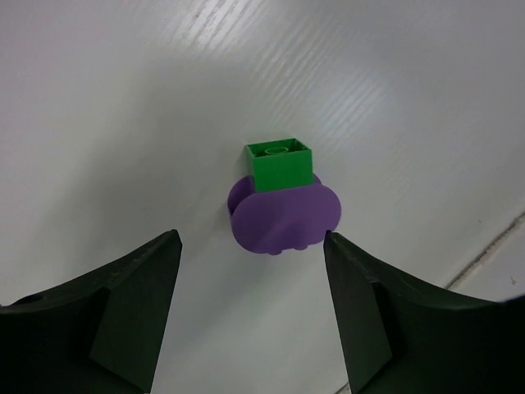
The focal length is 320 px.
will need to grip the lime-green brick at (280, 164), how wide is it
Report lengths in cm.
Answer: 3.3 cm
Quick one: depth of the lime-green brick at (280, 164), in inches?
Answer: 6.6 in
